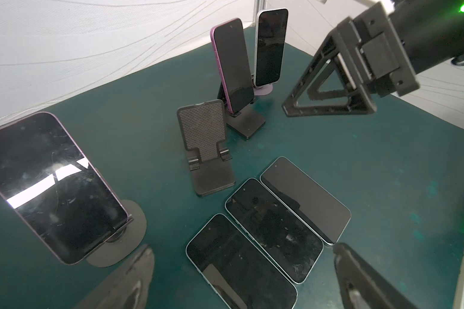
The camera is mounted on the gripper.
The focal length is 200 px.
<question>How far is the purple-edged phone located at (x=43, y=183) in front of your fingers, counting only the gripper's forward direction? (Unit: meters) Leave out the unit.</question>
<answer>0.107</answer>
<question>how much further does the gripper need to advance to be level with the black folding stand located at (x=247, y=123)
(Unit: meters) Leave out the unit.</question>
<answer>0.339</answer>
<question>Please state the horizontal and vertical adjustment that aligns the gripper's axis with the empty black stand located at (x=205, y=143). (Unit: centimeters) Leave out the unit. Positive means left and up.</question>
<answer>5.6, -5.6</answer>
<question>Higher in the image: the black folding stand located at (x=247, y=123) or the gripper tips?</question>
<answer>The black folding stand located at (x=247, y=123).</answer>
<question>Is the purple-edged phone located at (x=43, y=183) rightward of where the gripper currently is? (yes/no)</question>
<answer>No.</answer>
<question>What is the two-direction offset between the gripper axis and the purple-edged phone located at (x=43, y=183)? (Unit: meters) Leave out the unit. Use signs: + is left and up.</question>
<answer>0.202, -0.041</answer>
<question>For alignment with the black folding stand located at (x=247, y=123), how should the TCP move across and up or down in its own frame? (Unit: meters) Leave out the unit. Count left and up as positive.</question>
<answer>-0.014, -0.072</answer>
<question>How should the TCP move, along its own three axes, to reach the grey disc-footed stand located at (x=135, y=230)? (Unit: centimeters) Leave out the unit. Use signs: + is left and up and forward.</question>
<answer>15.3, -15.1, 14.7</answer>
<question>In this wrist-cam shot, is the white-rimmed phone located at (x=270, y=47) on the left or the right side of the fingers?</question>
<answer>right</answer>
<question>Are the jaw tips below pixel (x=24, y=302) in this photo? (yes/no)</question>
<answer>No.</answer>
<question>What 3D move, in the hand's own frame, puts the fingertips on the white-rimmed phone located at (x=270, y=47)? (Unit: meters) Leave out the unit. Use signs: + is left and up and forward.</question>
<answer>-0.063, 0.063, 0.398</answer>
